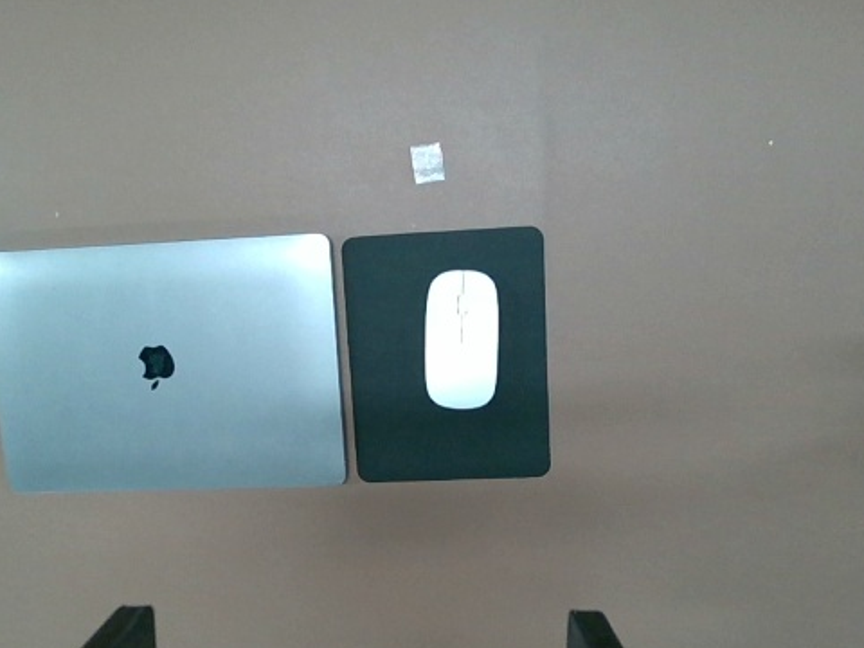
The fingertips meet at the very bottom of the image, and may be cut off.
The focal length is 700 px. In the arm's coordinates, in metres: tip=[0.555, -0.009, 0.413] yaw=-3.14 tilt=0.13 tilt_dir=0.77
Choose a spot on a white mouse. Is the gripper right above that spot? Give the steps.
White mouse: at (459, 337)
Where the gripper would land: (440, 349)
Gap right in the picture ~ 0.016 m
Gap up in the picture ~ 0.010 m
Picture right, in the arm's axes = (cos(yaw), sin(yaw)) = (cos(-3.14), sin(-3.14)) = (-1.000, -0.002)
Picture up, in the arm's axes = (-sin(yaw), cos(yaw)) = (0.002, -1.000)
Move = gap right * picture right + gap up * picture up = 0.016 * (-1.000, -0.002) + 0.010 * (0.002, -1.000) = (-0.016, -0.010) m
Target = tip + move = (0.555, -0.009) + (-0.016, -0.010) = (0.539, -0.019) m
Length of the move = sqrt((-0.016)**2 + (-0.010)**2) = 0.019 m
Lined up (within 0.02 m)? 0.019 < 0.02, so yes
